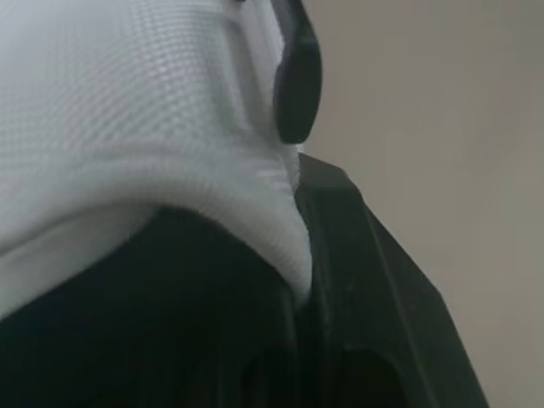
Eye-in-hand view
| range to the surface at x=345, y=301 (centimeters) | 6.2 |
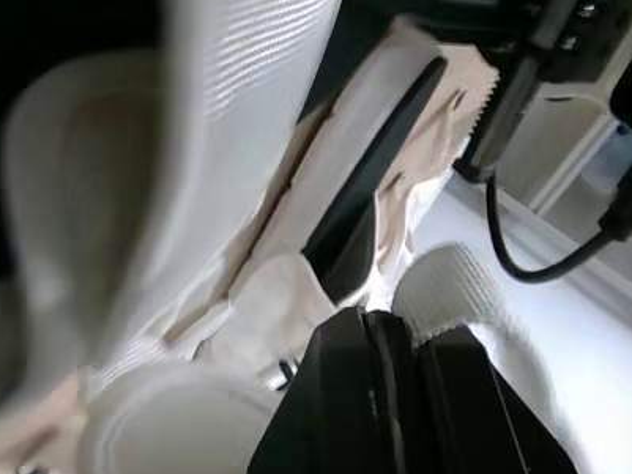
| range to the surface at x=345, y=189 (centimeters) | 31.8 |
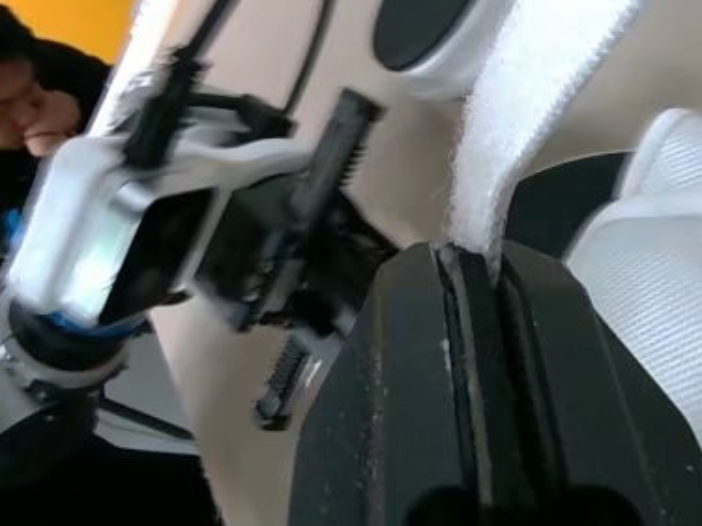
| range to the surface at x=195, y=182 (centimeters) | 20.4 |
